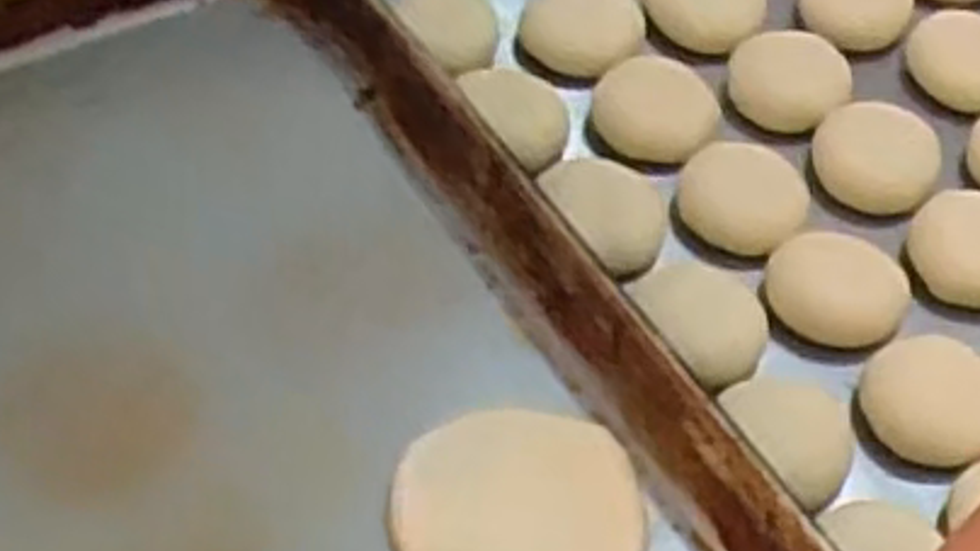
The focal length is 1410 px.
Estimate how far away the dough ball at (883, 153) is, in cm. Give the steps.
Edges: (809, 160), (942, 160)
Real size ≈ 7.0 cm
Size in pixels = 942 - 809 = 133 px
Distance = focal length * real size / size in pixels = 1410 * 7.0 / 133 = 74.2 cm
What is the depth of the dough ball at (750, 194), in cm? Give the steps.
Edges: (673, 200), (809, 200)
Real size ≈ 6.8 cm
Size in pixels = 809 - 673 = 136 px
Distance = focal length * real size / size in pixels = 1410 * 6.8 / 136 = 70.5 cm
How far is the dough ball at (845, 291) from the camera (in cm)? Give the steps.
Edges: (762, 291), (910, 291)
Real size ≈ 7.1 cm
Size in pixels = 910 - 762 = 148 px
Distance = focal length * real size / size in pixels = 1410 * 7.1 / 148 = 67.6 cm
